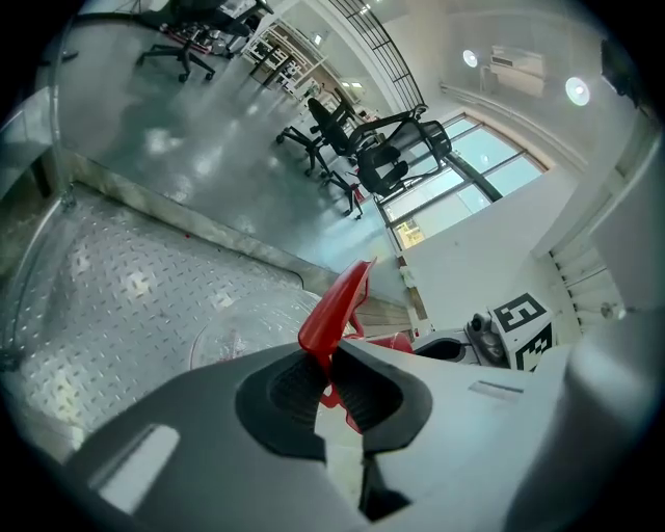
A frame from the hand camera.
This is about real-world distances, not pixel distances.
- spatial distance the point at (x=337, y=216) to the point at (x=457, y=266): 98.3 inches
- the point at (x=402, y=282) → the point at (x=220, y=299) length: 108.3 inches
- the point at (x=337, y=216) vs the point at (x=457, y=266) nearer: The point at (x=337, y=216)
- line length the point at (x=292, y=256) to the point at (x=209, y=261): 13.5 inches
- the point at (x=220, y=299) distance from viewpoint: 18.5 inches
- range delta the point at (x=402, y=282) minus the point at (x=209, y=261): 85.2 inches
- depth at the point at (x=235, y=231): 20.3 inches
